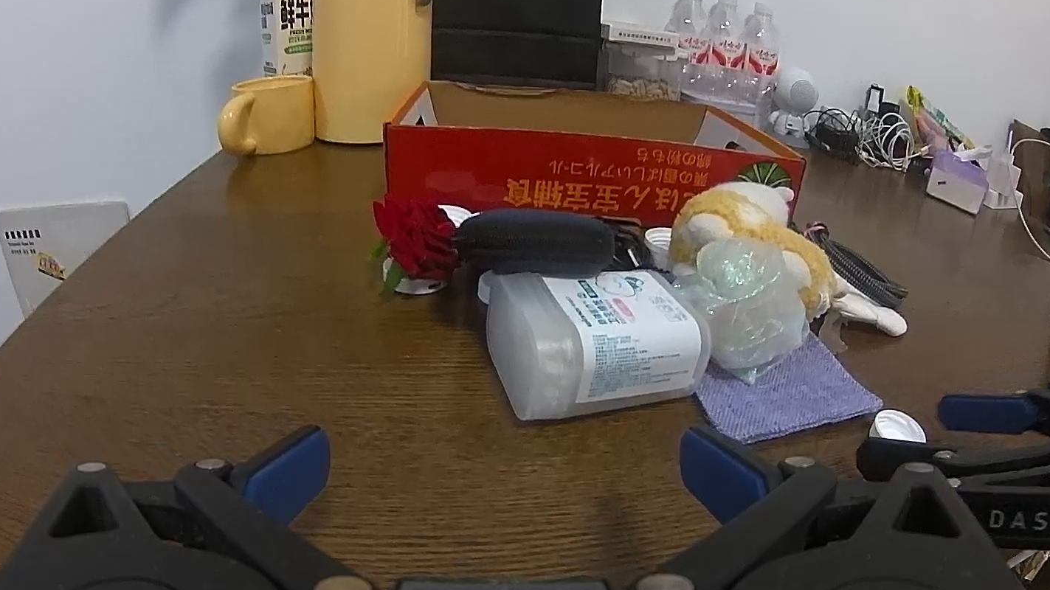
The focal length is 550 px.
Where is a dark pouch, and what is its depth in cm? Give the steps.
Location: (535, 242)
Endpoints: (453, 239), (615, 245)
Size in the image = √((615 - 453)² + (245 - 239)²) = 162 px
Physical size ≈ 7.2 cm
Distance = focal length × physical size / size in the image = 550 × 7.2 / 162 = 24.4 cm
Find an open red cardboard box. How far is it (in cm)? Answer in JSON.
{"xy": [583, 169], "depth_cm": 38.7}
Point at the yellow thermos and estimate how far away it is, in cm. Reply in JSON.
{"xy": [372, 22], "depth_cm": 52.2}
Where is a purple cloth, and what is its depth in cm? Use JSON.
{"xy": [782, 395], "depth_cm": 23.7}
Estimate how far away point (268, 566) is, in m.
0.062
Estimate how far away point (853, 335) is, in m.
0.293
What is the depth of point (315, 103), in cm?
57.8
